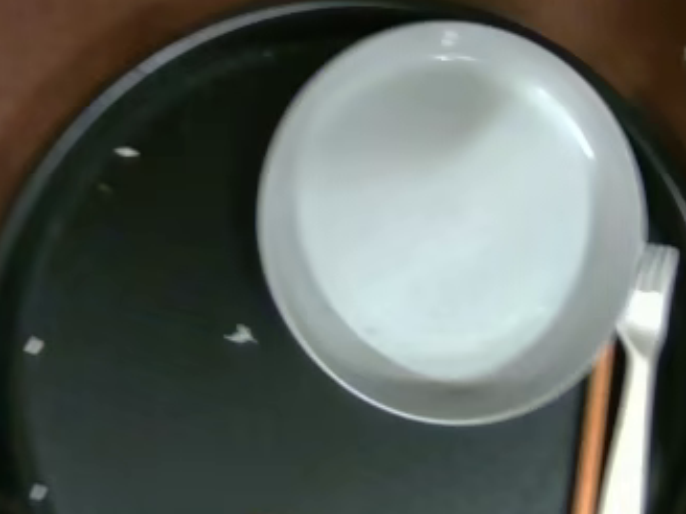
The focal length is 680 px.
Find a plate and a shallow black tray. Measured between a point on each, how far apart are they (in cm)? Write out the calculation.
Plate: at (452, 212), depth ≈ 33.5 cm
Shallow black tray: at (183, 431), depth ≈ 30.8 cm
Offset in the image plane ≈ 16.2 cm
Depth offset = 33.5 − 30.8 = 2.7 cm
Distance = √(offset in the image plane² + depth offset²) = √(16.2² + 2.7²) = 16.4 cm
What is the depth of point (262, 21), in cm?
30.3
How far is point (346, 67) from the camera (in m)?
0.313
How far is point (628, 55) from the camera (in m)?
0.362
